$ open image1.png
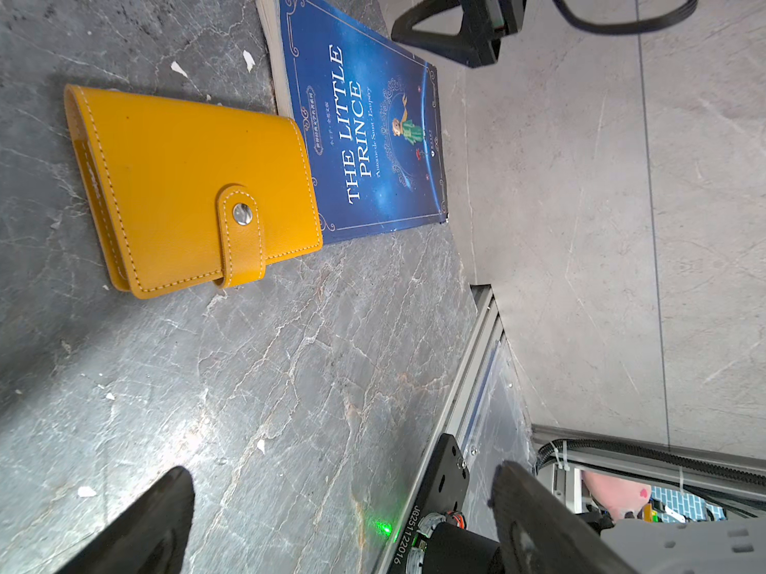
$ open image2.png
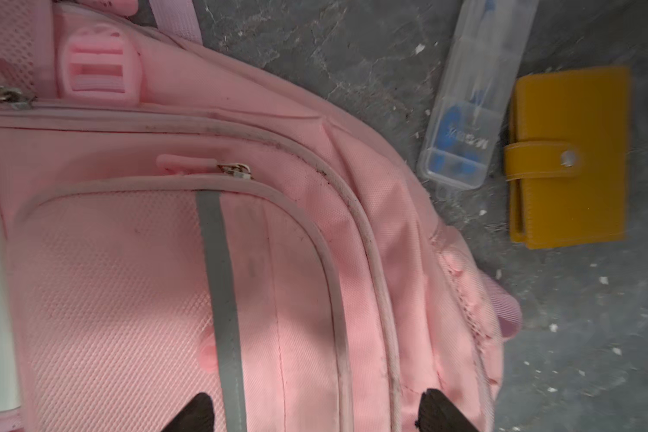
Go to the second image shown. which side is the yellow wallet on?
right
